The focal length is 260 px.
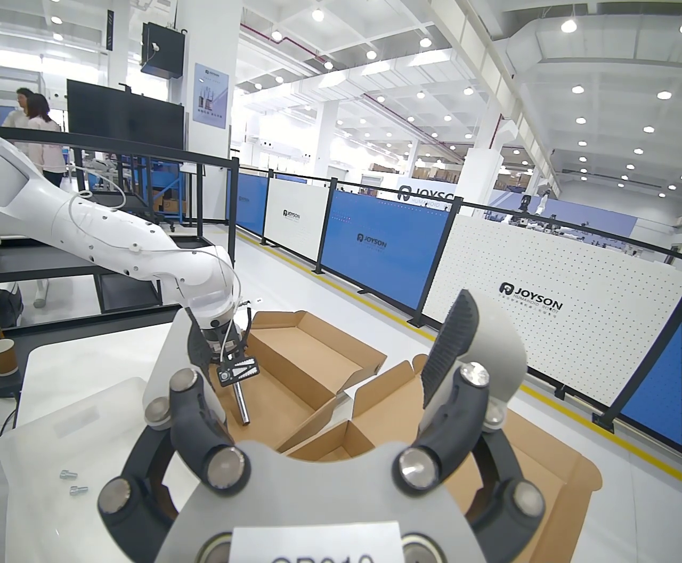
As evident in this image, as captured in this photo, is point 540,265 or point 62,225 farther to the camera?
point 540,265

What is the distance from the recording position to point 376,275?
234.7cm

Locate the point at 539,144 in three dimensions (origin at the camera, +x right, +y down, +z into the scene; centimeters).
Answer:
(404.4, -269.2, 475.0)

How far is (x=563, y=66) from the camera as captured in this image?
2811 mm

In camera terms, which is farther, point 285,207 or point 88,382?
point 285,207

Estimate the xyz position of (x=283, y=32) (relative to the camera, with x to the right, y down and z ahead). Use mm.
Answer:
(-762, -3712, 3578)

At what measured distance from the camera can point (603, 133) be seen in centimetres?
384.5

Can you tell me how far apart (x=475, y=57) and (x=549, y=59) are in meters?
1.14

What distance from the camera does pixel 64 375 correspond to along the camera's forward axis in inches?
19.03

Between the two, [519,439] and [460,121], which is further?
[460,121]

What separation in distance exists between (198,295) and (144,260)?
94mm

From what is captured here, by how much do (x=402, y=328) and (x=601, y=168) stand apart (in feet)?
21.94

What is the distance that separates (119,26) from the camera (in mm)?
2960

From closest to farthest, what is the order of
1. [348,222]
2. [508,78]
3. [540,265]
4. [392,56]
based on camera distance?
[540,265] → [348,222] → [508,78] → [392,56]

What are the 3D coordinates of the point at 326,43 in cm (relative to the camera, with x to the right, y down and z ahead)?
(-12.0, -357.7, 365.0)

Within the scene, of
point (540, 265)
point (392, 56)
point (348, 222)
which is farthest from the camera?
point (392, 56)

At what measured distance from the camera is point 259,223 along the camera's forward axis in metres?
3.66

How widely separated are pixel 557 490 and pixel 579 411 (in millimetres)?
1567

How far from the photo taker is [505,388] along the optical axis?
0.08 metres

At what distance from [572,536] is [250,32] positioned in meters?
5.44

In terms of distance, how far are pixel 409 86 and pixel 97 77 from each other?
5.05m

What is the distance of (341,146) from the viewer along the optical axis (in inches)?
214.63

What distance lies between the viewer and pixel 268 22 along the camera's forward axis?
3458 mm
